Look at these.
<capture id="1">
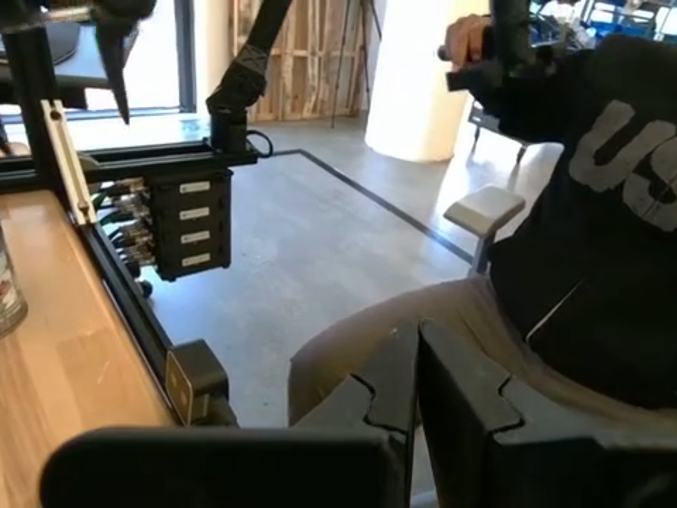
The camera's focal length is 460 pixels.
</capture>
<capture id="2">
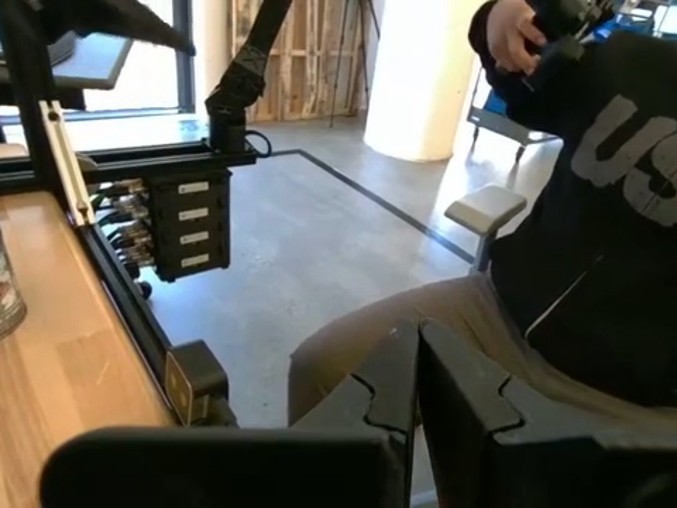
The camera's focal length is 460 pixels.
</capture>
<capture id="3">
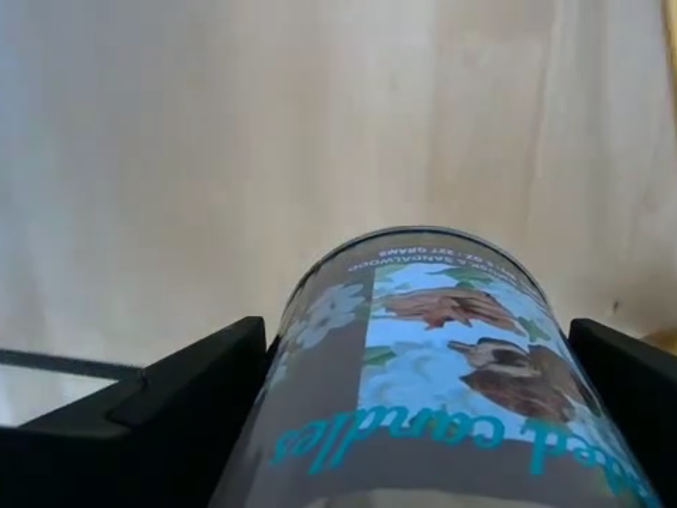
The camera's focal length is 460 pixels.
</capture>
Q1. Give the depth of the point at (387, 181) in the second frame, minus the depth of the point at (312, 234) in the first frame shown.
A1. 70.6 cm

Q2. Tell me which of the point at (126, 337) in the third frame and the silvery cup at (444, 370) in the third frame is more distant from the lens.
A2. the point at (126, 337) in the third frame

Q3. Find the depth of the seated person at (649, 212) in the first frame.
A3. 56.8 cm

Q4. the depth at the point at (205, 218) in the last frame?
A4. 24.4 cm

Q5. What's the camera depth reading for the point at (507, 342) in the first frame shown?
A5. 71.6 cm

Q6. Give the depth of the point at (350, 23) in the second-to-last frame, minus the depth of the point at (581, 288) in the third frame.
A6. 339.2 cm

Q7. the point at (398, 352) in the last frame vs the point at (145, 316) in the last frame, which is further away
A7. the point at (145, 316) in the last frame

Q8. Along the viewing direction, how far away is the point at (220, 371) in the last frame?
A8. 8.5 cm

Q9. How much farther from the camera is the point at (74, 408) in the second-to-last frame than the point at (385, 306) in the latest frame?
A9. 26.4 cm

